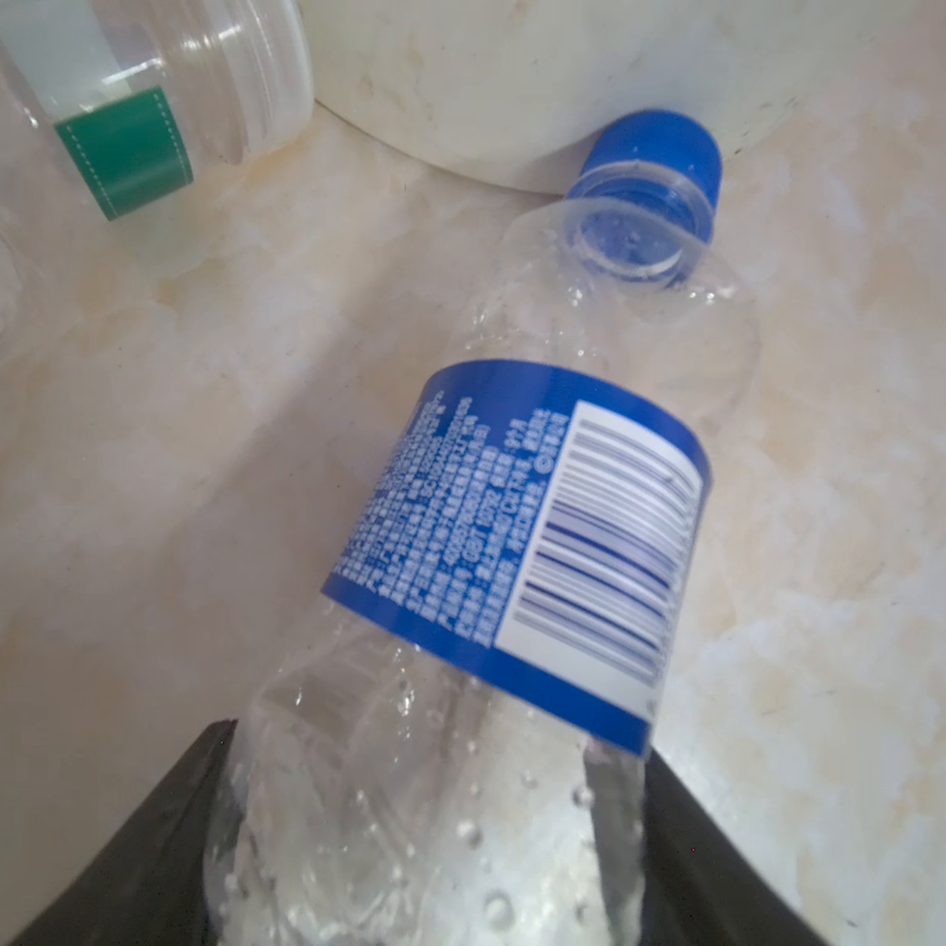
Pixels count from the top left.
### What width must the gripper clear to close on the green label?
0.018 metres.

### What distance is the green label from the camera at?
0.090 metres.

